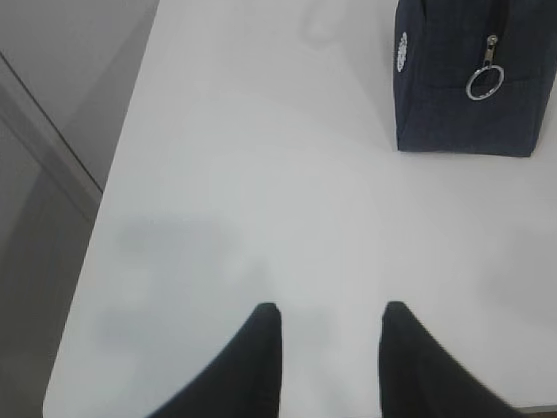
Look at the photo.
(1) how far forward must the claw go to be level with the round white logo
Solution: Still 36.9 cm.
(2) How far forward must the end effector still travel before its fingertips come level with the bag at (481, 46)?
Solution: Approx. 28.6 cm.
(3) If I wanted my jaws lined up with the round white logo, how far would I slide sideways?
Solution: 7.0 cm to the right, roughly.
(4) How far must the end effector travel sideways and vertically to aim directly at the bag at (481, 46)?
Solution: 11.5 cm to the right and 5.6 cm up.
